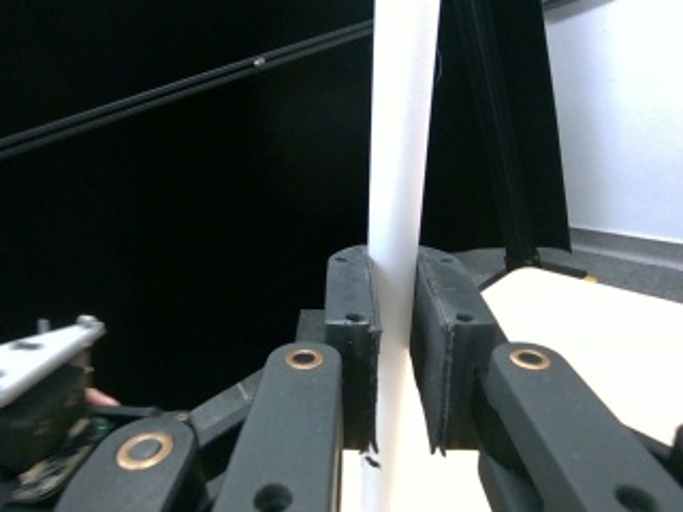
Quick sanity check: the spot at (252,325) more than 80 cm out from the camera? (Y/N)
Y

